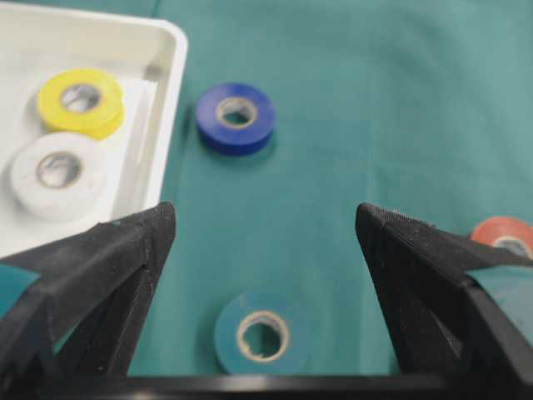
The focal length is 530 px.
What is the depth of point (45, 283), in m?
0.10
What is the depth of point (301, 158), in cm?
50.1
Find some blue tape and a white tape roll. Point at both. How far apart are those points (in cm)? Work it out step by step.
Blue tape: pixel (234, 139), depth ≈ 48.1 cm
White tape roll: pixel (58, 172), depth ≈ 45.4 cm
Difference across the image ≈ 15.3 cm
Depth difference = 48.1 - 45.4 = 2.7 cm
Straight-line distance = √(difference across the image² + depth difference²) = √(15.3² + 2.7²) = 15.5 cm
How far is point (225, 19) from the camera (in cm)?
58.7
